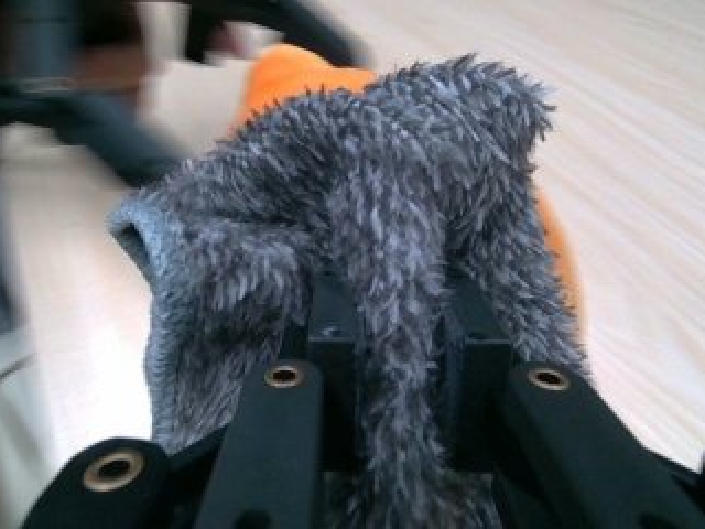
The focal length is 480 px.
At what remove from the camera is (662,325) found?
217 millimetres

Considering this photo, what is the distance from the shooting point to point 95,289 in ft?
0.758

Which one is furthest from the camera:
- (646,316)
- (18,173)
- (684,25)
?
(684,25)

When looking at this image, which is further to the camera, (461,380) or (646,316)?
(646,316)

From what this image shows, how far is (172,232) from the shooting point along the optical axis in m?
0.088

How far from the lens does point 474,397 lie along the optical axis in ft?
0.242

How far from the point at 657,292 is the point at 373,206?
0.667 feet

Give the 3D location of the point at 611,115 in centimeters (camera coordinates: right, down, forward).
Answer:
(17.1, -9.8, 31.9)

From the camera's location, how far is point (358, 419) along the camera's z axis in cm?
7.6

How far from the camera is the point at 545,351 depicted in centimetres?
9.5

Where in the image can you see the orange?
[300,71]

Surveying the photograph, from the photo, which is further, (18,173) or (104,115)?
(18,173)

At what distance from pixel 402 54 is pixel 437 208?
327 mm

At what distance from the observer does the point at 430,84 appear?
93 mm

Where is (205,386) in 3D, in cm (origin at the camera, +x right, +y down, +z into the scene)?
(-2.8, 2.4, 9.2)

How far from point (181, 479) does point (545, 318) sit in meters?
0.071

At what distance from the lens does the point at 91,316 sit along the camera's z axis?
0.221 metres

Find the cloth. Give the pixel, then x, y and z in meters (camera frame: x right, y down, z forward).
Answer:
(360,199), at (0.001, -0.012, 0.085)

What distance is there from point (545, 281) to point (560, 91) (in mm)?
292
